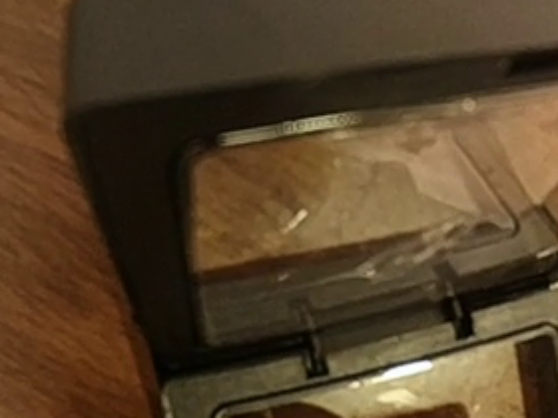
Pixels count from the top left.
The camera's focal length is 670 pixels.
In this image, the depth of the spot at 497,247 is roughly 82 millimeters.
In this image, the depth of the spot at 186,307 is roughly 71 millimeters.
In this image, the depth of the spot at 355,345 is roughly 98 millimeters.
In this image, the depth of the spot at 250,148 is roughly 44 millimeters.
In this image, the depth of the spot at 196,329 is roughly 79 millimeters.
In this image, the depth of the spot at 465,182 is roughly 59 millimeters.
